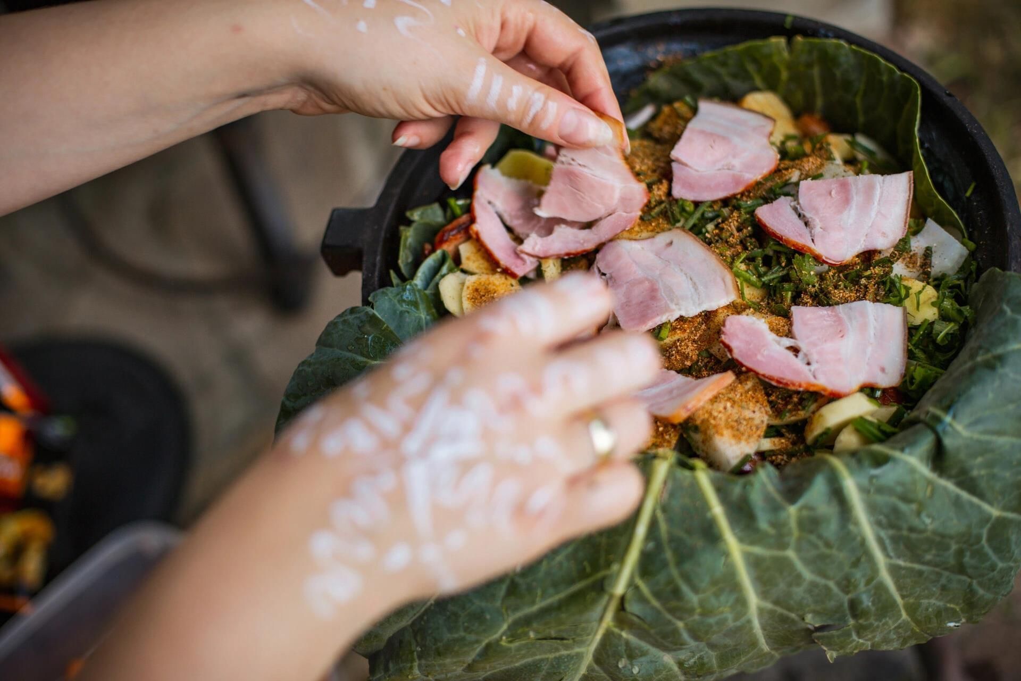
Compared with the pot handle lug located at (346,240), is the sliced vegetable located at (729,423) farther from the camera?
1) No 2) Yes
1) No
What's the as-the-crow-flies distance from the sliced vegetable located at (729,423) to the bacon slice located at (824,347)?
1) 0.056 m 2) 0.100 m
1) 0.056 m
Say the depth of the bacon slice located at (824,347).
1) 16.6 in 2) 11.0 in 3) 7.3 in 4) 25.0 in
1) 16.6 in
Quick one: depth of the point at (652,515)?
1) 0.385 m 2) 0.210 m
1) 0.385 m
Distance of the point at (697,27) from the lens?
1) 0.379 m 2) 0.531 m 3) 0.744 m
2) 0.531 m
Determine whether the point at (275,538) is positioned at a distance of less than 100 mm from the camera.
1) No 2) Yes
1) No
